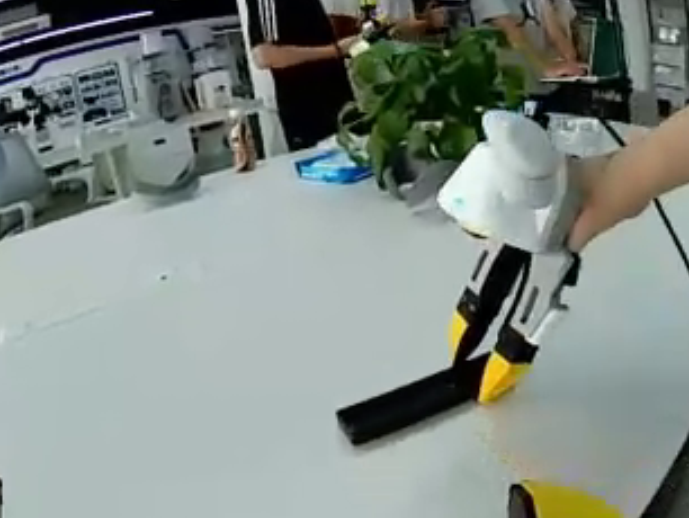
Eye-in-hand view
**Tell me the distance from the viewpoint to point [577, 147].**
around 67.4cm

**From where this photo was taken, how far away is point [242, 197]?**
around 96.3cm

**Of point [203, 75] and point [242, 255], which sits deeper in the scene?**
point [203, 75]

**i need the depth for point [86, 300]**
around 57.7cm

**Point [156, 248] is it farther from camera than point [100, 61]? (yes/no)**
no

